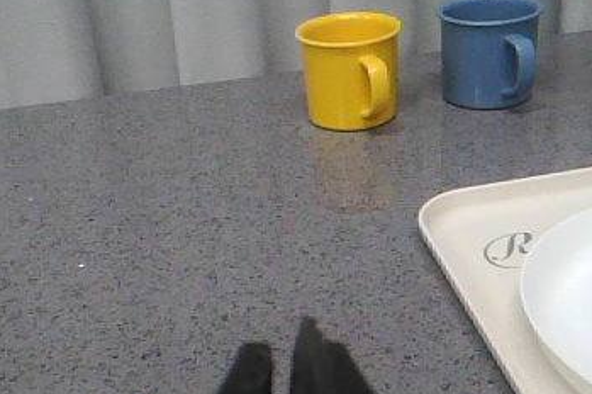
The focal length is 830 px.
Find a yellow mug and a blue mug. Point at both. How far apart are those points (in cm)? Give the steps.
Yellow mug: at (350, 46), depth ≈ 57.1 cm
Blue mug: at (489, 29), depth ≈ 58.5 cm
Gap in the image plane ≈ 9.9 cm
Depth gap = 58.5 - 57.1 = 1.4 cm
Total distance = √(gap in the image plane² + depth gap²) = √(9.9² + 1.4²) = 10.0 cm
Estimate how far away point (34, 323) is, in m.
0.42
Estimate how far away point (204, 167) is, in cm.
57.5
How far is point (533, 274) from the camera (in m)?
0.39
